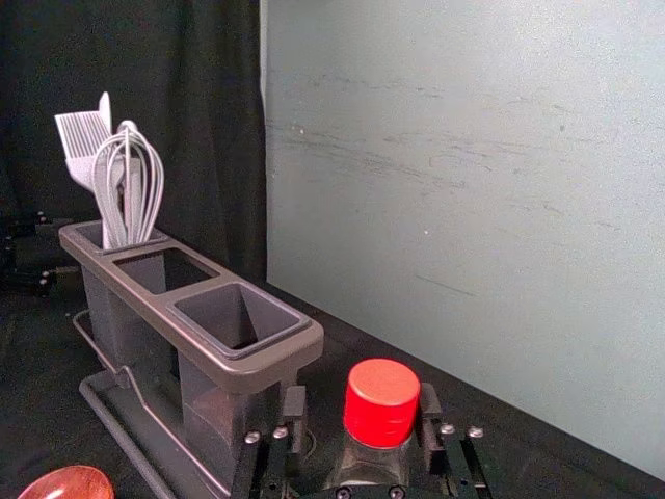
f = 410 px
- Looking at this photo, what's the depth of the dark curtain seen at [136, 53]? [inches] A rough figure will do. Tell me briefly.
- 30 in or so.
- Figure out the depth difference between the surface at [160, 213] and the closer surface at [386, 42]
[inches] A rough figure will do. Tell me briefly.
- The surface at [160, 213] is 9 in farther back.
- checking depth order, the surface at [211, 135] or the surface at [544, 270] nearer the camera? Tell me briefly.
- That would be the surface at [544, 270].
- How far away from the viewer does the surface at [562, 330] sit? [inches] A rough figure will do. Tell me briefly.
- About 26 in from the camera.
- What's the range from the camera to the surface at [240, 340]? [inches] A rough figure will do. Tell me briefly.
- The surface at [240, 340] sits about 10 in away.
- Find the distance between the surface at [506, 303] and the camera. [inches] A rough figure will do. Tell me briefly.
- Close to 28 in.
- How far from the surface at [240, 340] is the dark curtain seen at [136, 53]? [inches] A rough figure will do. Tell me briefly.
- They're about 29 in apart.
